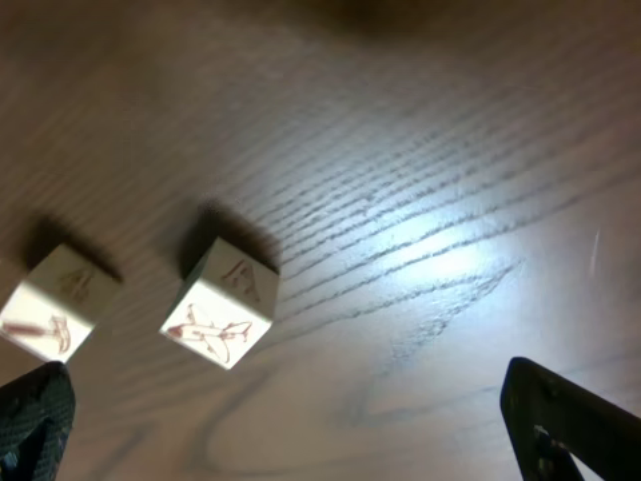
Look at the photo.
**I want the depth gap: how far behind the point at (164, 100) is the point at (350, 243)?**
about 1.0 in

**Compute the depth of the point at (51, 458) in camera coordinates.**
about 3.2 in

**I need to know which is nearer the camera, the point at (58, 433) or the point at (577, 155).**
the point at (58, 433)

**What's the camera's distance to the point at (80, 283)?**
about 6.3 in

**What's the z-distance of the point at (195, 372) from the camera?**
about 7.9 in

**Next, the distance between the point at (195, 372) and the point at (51, 458).**
about 4.7 in

**What is the true 3D distance from the point at (577, 155) to the point at (350, 243)?**
about 3.1 in

